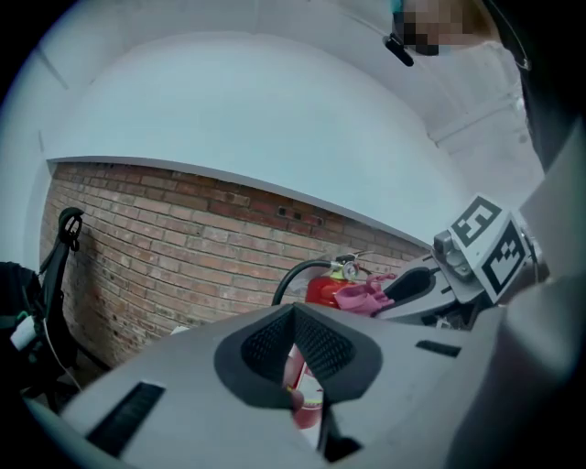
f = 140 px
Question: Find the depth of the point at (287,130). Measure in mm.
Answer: 523 mm

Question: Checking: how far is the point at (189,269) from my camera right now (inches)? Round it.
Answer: 20 in

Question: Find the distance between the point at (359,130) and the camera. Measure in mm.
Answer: 639 mm

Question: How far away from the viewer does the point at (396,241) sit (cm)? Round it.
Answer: 84 cm

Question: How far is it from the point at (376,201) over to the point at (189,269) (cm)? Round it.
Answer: 94 cm

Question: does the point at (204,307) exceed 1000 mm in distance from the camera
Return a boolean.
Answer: False

